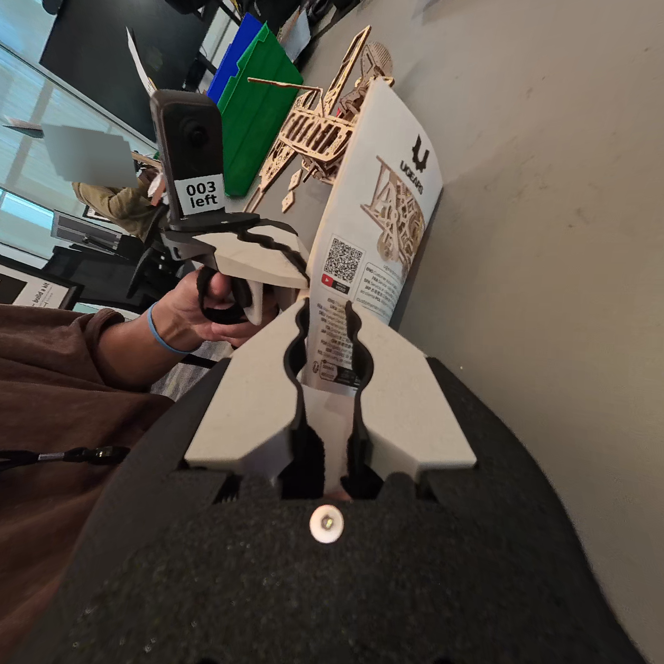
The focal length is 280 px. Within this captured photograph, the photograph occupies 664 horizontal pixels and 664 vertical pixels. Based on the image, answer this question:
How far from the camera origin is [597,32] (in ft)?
0.526

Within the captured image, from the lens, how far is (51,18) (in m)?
3.201

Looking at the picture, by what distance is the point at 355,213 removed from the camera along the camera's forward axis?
15.0cm

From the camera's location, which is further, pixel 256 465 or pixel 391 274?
pixel 391 274

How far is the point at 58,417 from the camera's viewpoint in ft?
0.909

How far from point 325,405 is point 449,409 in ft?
0.494

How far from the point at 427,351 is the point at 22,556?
1.015 ft

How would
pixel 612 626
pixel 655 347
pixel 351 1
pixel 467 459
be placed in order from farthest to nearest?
pixel 351 1
pixel 655 347
pixel 467 459
pixel 612 626

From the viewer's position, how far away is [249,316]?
0.202 metres

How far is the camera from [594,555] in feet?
0.320

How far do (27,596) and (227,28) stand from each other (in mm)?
5491

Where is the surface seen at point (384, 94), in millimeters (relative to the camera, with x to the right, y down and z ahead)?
(27, -124, 145)

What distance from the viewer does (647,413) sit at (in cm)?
10.0

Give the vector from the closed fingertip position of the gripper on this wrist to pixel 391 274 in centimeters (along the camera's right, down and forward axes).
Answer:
(3.8, -2.1, 2.3)

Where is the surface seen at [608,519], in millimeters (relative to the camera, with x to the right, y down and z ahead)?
(97, 66, 98)

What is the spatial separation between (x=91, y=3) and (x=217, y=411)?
4346 millimetres

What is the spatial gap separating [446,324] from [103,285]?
1636 millimetres

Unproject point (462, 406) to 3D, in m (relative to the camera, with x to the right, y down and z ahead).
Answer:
(0.036, 0.021, 0.077)

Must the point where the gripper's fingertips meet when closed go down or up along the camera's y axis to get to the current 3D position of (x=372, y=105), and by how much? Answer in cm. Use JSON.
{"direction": "up", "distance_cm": 9.9}

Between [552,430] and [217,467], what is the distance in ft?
0.428

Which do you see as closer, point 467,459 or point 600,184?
point 467,459

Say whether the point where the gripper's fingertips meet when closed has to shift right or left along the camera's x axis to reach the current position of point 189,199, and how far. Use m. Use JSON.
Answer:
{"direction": "left", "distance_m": 0.118}

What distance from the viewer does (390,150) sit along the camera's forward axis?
15.5cm

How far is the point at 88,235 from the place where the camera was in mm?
1684

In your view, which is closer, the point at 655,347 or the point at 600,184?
the point at 655,347

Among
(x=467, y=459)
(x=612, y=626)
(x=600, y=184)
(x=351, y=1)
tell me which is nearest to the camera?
(x=612, y=626)

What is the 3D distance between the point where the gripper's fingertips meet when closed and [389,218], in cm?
6.4
